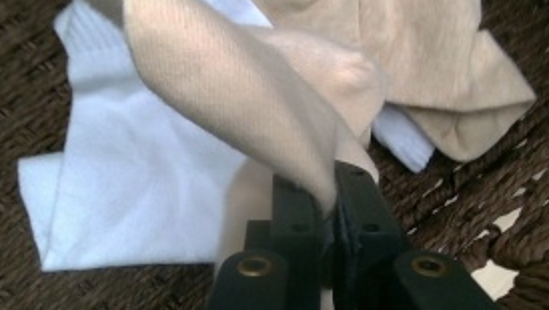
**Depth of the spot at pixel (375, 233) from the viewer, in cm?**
7.8 centimeters

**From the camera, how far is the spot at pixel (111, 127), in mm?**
183 millimeters

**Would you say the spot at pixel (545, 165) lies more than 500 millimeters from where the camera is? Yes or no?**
No

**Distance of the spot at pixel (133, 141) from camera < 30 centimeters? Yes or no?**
Yes

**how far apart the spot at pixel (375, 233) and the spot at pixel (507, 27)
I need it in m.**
0.218 meters

